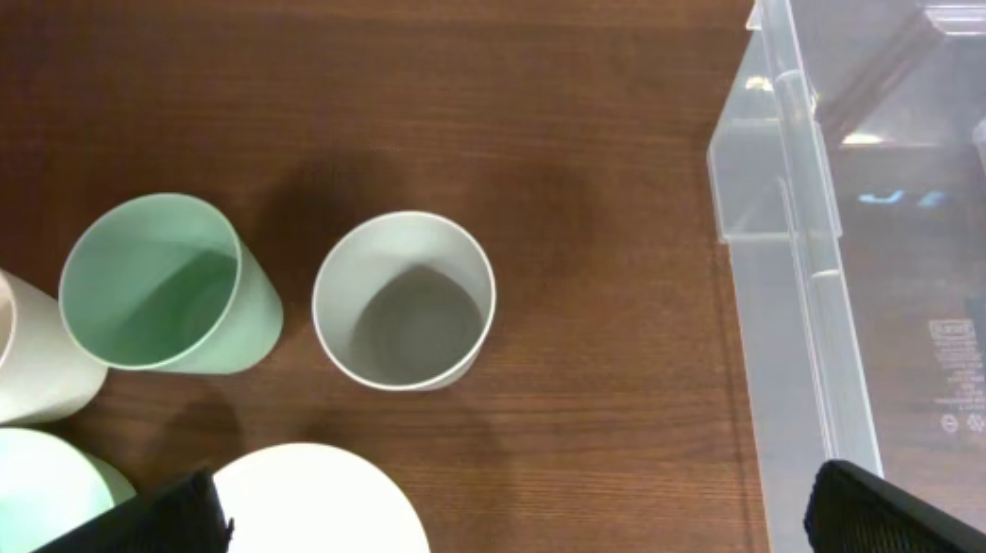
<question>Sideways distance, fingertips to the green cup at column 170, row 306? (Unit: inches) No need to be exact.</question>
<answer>left by 7 inches</answer>
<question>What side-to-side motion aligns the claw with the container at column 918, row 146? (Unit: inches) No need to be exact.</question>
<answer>right by 10 inches</answer>
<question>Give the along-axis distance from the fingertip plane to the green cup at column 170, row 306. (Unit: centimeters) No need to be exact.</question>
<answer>about 21 centimeters</answer>
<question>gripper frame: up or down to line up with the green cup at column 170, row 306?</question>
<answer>down</answer>
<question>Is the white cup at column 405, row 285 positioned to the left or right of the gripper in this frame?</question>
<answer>left</answer>
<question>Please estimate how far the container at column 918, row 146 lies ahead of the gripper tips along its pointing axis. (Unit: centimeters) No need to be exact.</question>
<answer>about 31 centimeters</answer>
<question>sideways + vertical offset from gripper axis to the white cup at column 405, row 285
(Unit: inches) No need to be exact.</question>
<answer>left by 3 inches / down by 3 inches</answer>
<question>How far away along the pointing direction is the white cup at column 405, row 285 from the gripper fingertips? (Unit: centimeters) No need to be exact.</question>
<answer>about 23 centimeters</answer>
